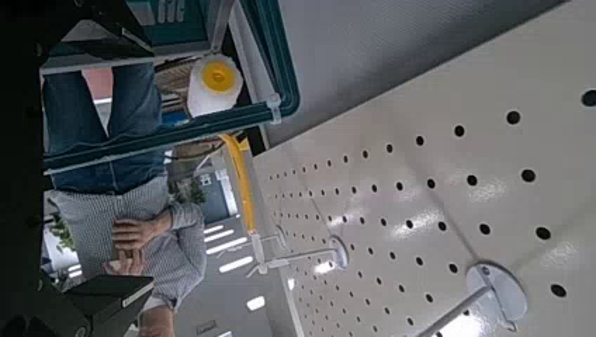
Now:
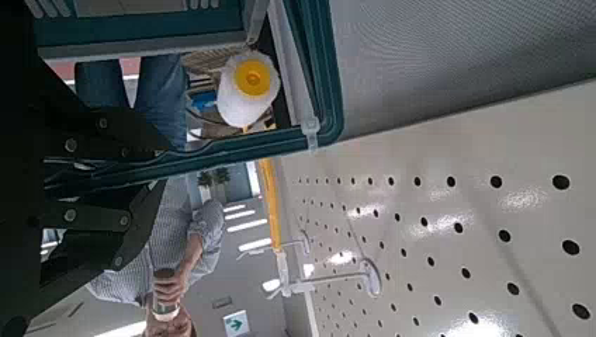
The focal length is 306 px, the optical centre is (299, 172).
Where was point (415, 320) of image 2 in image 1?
[378, 280]
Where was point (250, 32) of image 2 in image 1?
[214, 40]
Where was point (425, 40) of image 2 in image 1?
[361, 37]
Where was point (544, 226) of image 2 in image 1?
[454, 168]
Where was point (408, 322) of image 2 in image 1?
[373, 284]
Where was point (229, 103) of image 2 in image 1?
[199, 100]
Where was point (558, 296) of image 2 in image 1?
[470, 222]
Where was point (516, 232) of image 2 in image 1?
[437, 178]
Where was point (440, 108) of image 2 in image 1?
[379, 93]
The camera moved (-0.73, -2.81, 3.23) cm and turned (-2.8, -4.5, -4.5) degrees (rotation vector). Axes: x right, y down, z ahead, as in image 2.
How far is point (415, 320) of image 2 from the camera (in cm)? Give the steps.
In image 1: (378, 280)
Lens distortion: small
Without the rotation = (378, 280) rotated by (2.8, 4.5, 4.5) degrees = (394, 272)
Parallax in y = 272 − 320 = -48 px
Pixels from centre = 272 − 172 = 100 px
Depth = (focal length × move down − pixels from centre × move ahead) ÷ parallax = (306 × (-2.81) − 100 × 3.23) ÷ (-48) = (-859.86 − 323) ÷ (-48) = -1182.86 ÷ (-48) = 24.6 cm
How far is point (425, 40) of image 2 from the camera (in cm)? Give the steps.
In image 1: (361, 37)
Lens distortion: small
Without the rotation = (361, 37) rotated by (2.8, 4.5, 4.5) degrees = (400, 22)
Parallax in x = 400 − 425 = -25 px
Pixels from centre = 400 − 299 = 101 px
Depth = (focal length × move right − pixels from centre × move ahead) ÷ parallax = (306 × (-0.73) − 101 × 3.23) ÷ (-25) = (-223.38 − 326.23) ÷ (-25) = -549.61 ÷ (-25) = 22.0 cm
